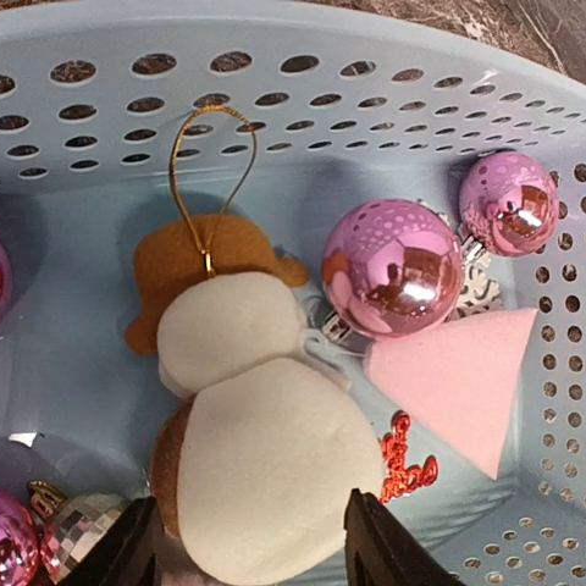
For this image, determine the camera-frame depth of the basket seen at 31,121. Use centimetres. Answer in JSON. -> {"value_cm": 7.8}
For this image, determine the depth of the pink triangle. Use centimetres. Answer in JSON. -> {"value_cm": 16.1}
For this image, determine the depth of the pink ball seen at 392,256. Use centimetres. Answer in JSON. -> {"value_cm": 12.0}
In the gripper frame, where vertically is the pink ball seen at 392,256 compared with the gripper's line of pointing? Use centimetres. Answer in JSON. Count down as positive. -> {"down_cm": -4.9}
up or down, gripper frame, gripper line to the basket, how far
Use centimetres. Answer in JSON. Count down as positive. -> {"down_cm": -9.0}
